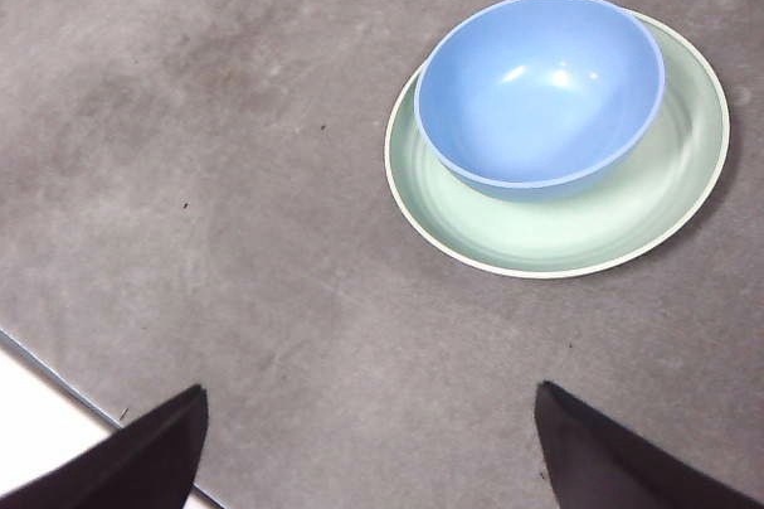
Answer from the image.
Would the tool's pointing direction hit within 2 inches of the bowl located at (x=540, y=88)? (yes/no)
no
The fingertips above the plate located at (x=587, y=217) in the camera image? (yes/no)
no
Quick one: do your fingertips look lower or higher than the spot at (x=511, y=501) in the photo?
higher
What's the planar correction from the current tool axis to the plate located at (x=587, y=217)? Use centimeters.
right by 13.1 centimeters / down by 2.6 centimeters
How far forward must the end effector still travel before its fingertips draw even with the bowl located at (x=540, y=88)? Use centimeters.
30.8 centimeters
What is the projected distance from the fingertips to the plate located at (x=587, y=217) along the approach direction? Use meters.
0.228 meters
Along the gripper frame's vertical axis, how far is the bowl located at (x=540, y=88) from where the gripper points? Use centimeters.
up by 4.3 centimeters
